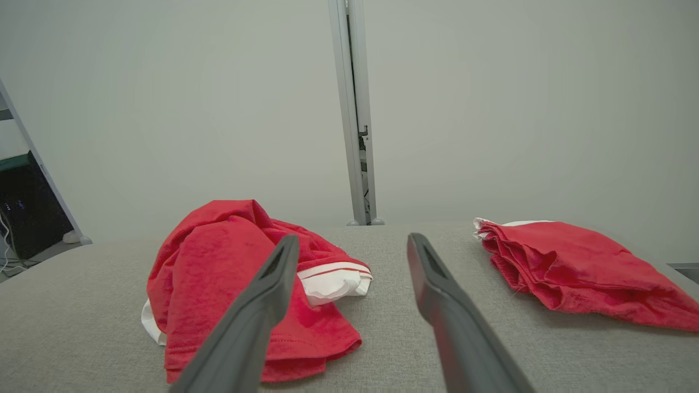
How far is pixel (326, 76) located from pixel (556, 64)? Give it in inches. A rough figure will do. roughly 20in
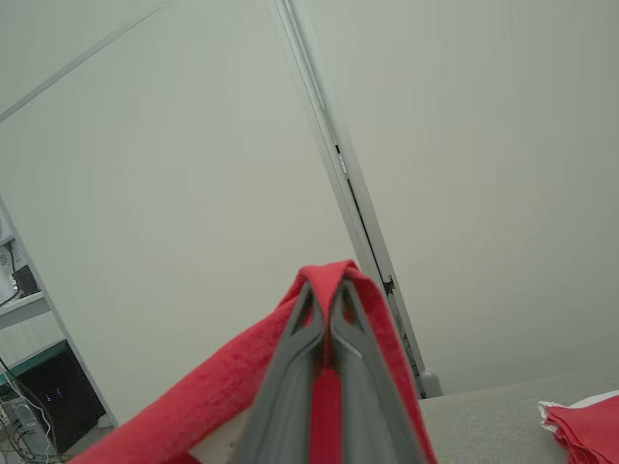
How far is pixel (204, 112) located from pixel (586, 239)? Give it in inches. A rough figure will do. roughly 34in
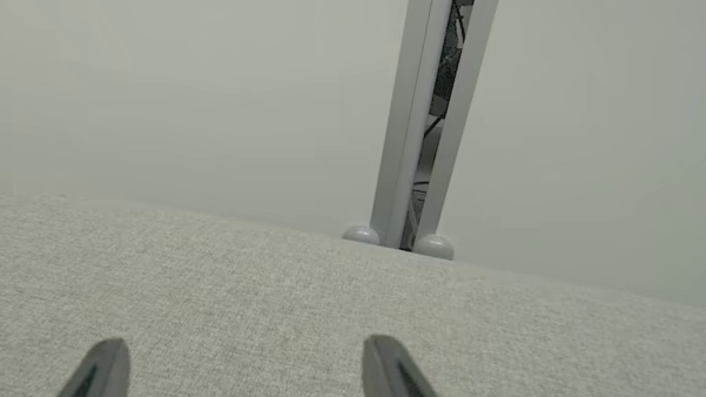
How far is pixel (65, 290) located from pixel (95, 132)? Give it in inches. A rough figure will do. roughly 17in
